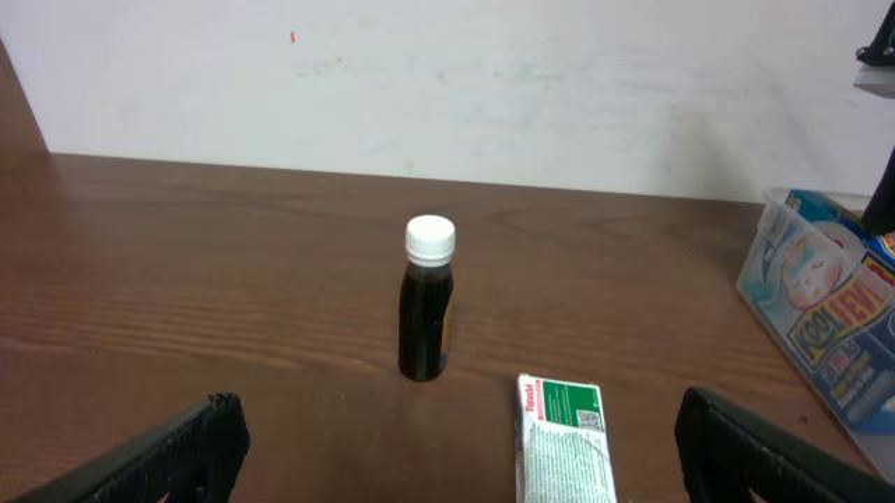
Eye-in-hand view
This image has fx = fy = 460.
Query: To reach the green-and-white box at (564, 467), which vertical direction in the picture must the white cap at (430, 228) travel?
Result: Down
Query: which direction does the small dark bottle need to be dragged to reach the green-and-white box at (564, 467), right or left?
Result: Right
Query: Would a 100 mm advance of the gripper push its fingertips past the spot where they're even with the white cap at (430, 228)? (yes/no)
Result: No
